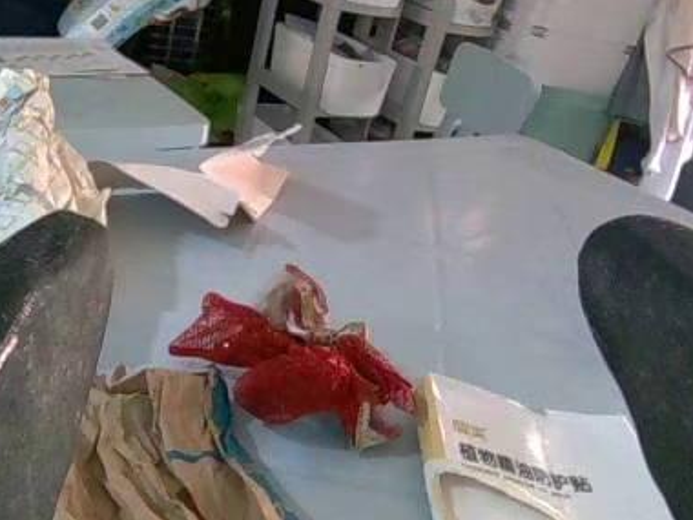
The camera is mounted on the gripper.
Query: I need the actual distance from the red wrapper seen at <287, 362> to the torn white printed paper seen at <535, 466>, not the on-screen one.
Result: around 0.108m
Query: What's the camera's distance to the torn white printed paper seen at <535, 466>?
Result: around 0.303m
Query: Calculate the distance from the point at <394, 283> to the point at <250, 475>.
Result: around 0.191m
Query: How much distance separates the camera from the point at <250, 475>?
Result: around 0.251m
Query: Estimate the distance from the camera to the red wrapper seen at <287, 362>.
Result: around 0.274m
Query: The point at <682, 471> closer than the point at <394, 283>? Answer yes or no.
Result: yes
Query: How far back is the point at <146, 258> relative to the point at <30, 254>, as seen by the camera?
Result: around 0.286m
